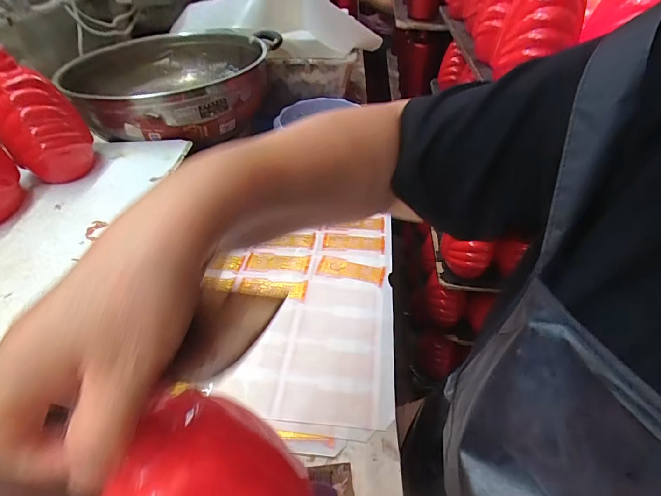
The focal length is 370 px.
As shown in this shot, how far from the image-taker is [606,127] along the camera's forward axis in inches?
7.14

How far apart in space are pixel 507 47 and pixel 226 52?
53.2 cm

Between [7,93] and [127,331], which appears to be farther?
[7,93]

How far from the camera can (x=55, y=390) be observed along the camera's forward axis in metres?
0.15

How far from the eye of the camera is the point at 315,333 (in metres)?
0.45

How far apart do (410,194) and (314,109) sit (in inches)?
19.23

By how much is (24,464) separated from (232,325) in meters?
0.10

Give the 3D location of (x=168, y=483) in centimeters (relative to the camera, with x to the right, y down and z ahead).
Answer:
(-7.4, 10.8, 16.9)

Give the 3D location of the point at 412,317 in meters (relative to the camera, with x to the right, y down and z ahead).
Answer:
(0.263, 0.223, 1.177)

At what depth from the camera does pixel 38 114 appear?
1.389 ft

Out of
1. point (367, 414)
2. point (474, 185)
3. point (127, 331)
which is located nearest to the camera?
point (127, 331)

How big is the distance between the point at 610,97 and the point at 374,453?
1.096 feet

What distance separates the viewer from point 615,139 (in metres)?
0.18

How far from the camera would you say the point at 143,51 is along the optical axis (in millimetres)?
798

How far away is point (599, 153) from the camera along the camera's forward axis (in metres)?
0.18

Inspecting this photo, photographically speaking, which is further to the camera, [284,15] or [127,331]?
[284,15]

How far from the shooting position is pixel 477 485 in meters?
0.20

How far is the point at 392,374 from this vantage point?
0.41 metres

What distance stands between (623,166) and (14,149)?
58.0 cm

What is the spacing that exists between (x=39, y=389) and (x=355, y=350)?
32.7 centimetres

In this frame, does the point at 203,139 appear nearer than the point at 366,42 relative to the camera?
Yes

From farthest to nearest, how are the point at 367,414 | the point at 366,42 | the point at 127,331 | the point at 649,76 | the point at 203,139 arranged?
1. the point at 366,42
2. the point at 203,139
3. the point at 367,414
4. the point at 649,76
5. the point at 127,331

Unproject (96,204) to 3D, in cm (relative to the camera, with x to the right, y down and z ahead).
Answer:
(-27.7, -5.2, 43.6)
